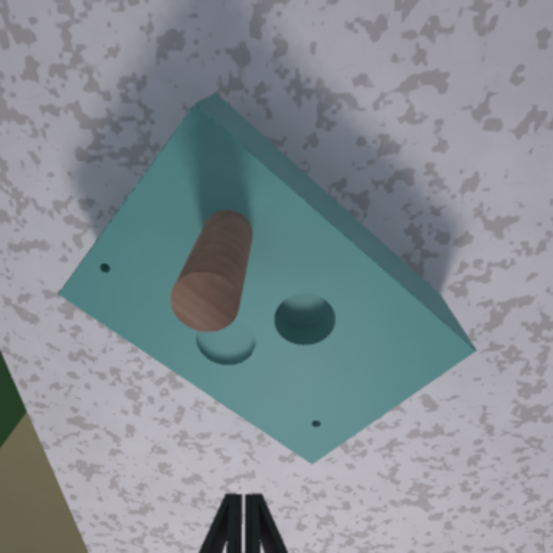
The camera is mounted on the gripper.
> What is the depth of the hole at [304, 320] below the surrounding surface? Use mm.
16 mm
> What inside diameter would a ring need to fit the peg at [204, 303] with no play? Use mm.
22 mm
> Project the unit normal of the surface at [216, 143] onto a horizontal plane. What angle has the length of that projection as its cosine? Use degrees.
90 deg
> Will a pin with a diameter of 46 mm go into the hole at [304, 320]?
no
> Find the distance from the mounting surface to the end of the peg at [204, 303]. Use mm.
59 mm
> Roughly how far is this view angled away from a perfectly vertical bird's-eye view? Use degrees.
27 deg
